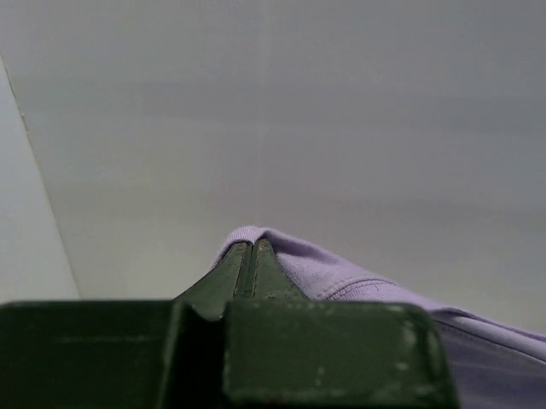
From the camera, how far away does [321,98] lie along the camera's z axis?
1.646 feet

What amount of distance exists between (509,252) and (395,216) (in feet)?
0.805

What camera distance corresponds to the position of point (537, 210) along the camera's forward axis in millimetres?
585

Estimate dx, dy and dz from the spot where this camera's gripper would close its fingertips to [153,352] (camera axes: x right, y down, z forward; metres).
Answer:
(-0.006, -0.002, -0.115)

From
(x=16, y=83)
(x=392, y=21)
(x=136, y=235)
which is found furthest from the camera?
(x=136, y=235)

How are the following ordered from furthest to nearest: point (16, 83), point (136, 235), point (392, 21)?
1. point (136, 235)
2. point (16, 83)
3. point (392, 21)

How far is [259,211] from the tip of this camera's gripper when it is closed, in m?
0.452

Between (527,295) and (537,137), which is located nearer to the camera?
(537,137)

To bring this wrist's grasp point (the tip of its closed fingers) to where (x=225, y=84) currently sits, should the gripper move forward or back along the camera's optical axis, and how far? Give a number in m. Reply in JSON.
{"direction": "forward", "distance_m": 0.345}

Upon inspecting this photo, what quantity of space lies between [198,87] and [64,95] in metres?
0.207

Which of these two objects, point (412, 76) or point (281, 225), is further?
point (281, 225)

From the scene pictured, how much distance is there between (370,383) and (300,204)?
22.24 inches

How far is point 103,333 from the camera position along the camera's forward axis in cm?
3.3

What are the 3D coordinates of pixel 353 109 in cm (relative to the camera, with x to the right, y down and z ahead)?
(13.3, -15.0, 50.9)

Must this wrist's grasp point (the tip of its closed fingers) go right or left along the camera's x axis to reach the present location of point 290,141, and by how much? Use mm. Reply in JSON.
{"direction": "right", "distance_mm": 44}

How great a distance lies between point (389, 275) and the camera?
2.186 feet

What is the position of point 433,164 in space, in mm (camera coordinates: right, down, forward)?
(276, -72, 548)

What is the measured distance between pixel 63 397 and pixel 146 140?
554mm

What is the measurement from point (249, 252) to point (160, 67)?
449mm

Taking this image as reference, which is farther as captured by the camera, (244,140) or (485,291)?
(485,291)

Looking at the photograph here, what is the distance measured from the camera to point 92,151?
0.551 metres

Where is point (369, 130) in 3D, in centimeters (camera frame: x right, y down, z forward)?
(16.2, -12.1, 52.4)

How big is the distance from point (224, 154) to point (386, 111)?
0.261 meters

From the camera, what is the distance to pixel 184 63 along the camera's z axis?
481 millimetres

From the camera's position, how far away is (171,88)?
498mm

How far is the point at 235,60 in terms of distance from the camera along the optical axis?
0.477 m

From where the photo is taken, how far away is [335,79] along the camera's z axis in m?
0.488
